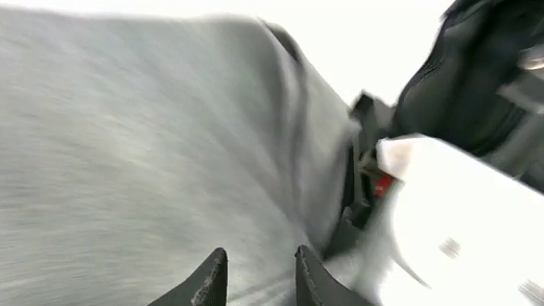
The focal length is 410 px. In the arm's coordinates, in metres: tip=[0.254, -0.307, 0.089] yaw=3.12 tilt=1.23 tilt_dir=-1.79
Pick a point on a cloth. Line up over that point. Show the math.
Cloth: pixel (109, 149)
Spot straight below the gripper: (183, 279)
Error right in the picture ≈ -0.044 m
Error up in the picture ≈ 0.064 m
Picture right, in the arm's axes = (cos(yaw), sin(yaw)) = (cos(3.12), sin(3.12)) = (-1.000, 0.022)
Picture up, in the arm's axes = (-sin(yaw), cos(yaw)) = (-0.022, -1.000)
Move = error right * picture right + error up * picture up = -0.044 * (-1.000, 0.022) + 0.064 * (-0.022, -1.000) = (0.043, -0.065) m
Goal = tip + move = (0.254, -0.307) + (0.043, -0.065) = (0.297, -0.372) m
Length of the move = sqrt(0.043^2 + (-0.065)^2) = 0.078 m
Lined up before moving (within 0.02 m)? 0.078 >= 0.02, so no
